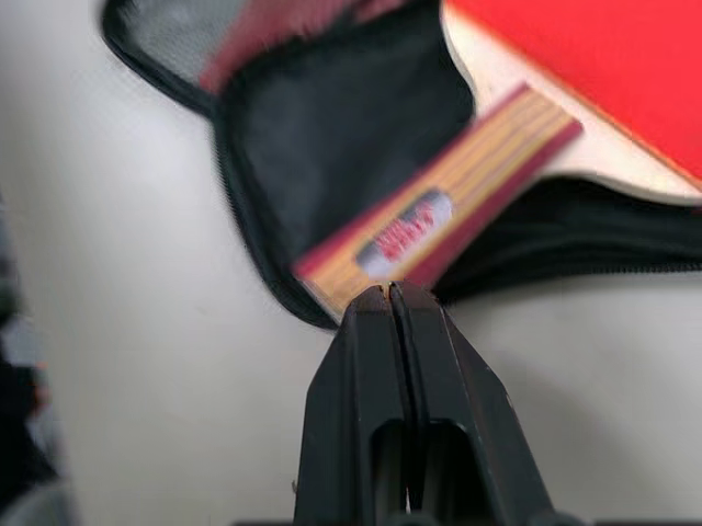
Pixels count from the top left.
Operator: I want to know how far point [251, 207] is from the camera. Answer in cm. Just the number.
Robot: 15.9
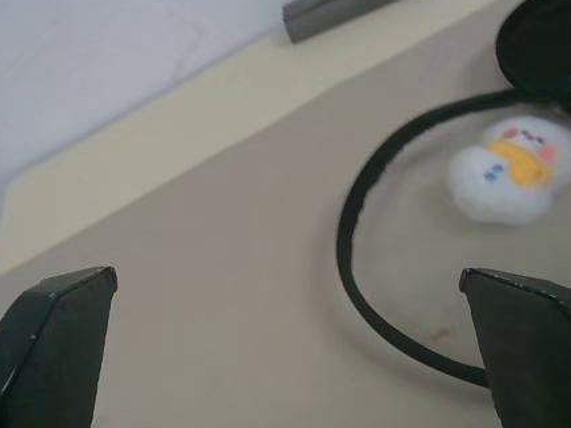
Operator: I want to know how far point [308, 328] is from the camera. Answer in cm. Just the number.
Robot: 30.0
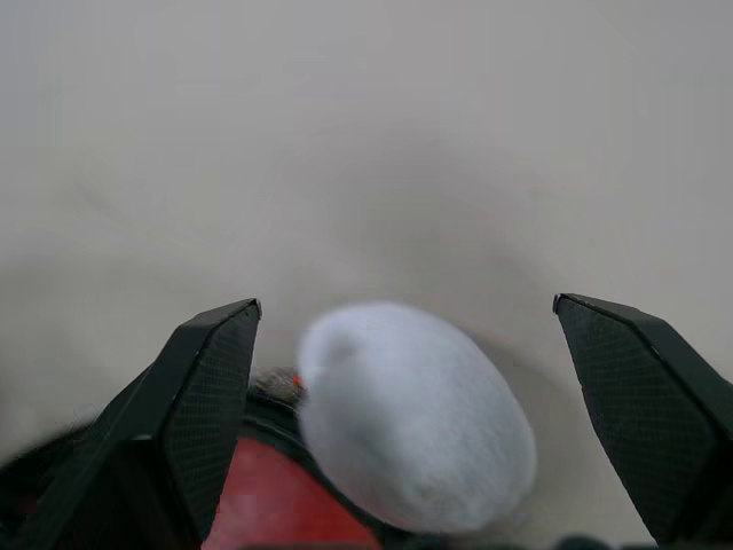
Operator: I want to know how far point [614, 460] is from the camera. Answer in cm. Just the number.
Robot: 8.4
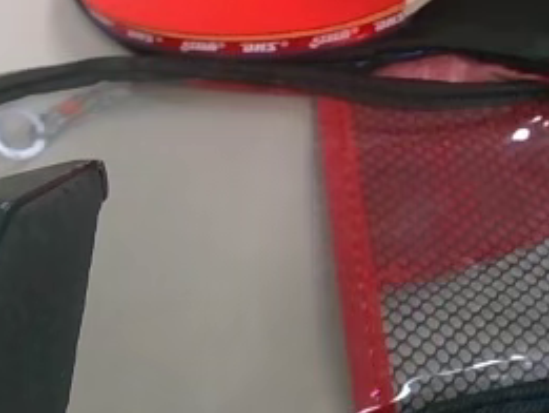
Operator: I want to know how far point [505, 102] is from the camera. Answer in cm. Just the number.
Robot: 26.0
